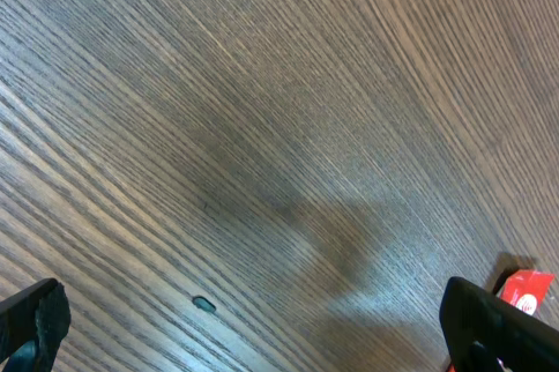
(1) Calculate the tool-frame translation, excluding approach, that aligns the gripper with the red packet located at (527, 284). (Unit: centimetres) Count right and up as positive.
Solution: [17, -9]
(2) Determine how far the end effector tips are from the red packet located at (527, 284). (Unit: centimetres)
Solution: 22
